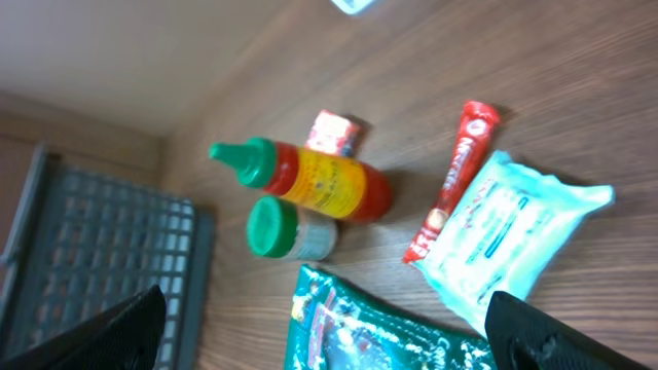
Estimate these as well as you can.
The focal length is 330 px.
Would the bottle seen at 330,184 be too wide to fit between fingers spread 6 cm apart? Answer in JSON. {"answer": false}
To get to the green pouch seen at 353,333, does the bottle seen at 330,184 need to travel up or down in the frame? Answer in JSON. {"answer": "down"}
